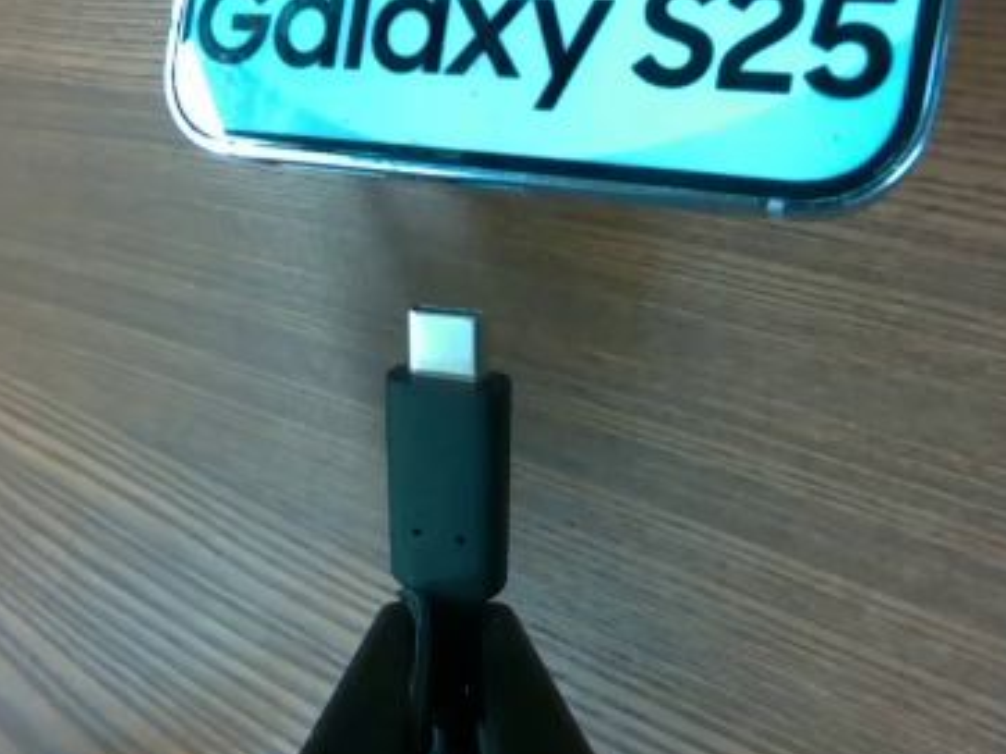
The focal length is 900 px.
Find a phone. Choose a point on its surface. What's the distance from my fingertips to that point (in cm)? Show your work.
Where the fingertips would meet: at (449, 646), depth: about 9.5 cm
Phone: at (580, 4), depth: about 7.5 cm
Ahead = object depth - fingertip depth = 7.5 - 9.5 = -2.0 cm
Right of the fingertips: about 1.1 cm
Down from the fingertips: about -6.1 cm
Total distance = sqrt(ahead^2 + right^2 + down^2) = sqrt((-2.0)^2 + 1.1^2 + (-6.1)^2) = 6.5 cm
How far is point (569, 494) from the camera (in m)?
0.233
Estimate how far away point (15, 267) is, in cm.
35.4
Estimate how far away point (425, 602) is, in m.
0.092
